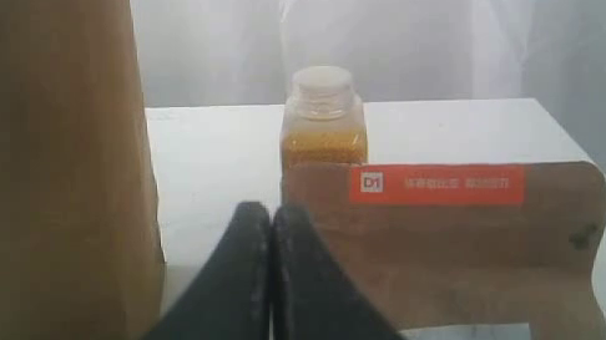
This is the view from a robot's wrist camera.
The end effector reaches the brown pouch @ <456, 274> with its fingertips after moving 7 cm to the right, 8 cm down and 9 cm forward.
